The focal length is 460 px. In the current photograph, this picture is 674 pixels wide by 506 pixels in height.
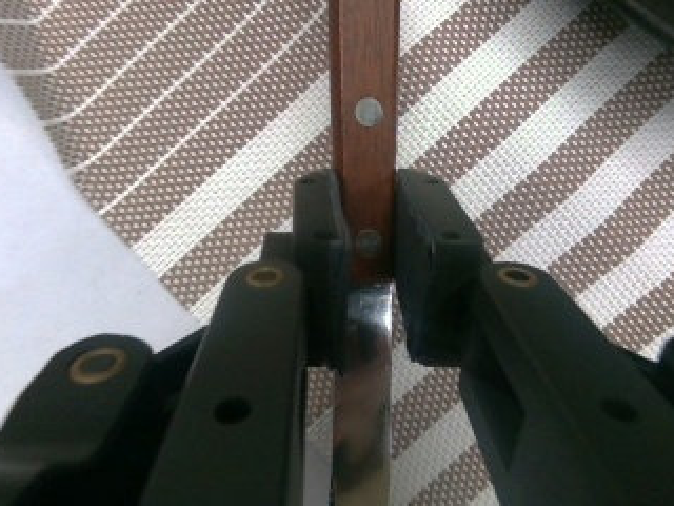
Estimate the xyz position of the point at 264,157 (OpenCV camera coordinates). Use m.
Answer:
(-0.019, -0.026, 0.122)

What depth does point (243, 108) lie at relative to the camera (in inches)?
4.78

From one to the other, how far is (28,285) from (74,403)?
83mm

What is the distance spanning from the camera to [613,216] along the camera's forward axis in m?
0.12

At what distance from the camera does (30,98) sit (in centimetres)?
11.0

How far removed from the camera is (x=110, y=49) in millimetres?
121

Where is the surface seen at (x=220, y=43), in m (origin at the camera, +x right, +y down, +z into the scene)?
(-0.031, -0.056, 0.121)

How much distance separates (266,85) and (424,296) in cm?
7.4

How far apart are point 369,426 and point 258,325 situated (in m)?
0.05

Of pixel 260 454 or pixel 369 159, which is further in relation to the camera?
pixel 369 159

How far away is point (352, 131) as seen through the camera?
9.4cm

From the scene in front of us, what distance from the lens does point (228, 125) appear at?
4.78 inches

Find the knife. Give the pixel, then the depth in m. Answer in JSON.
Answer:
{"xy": [365, 159], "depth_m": 0.096}

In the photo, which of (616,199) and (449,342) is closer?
(449,342)

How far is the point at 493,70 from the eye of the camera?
0.12 meters

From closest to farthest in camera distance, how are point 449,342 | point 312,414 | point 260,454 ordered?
1. point 260,454
2. point 449,342
3. point 312,414

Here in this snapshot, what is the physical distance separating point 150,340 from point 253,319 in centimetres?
6.8

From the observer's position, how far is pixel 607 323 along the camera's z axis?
124 mm
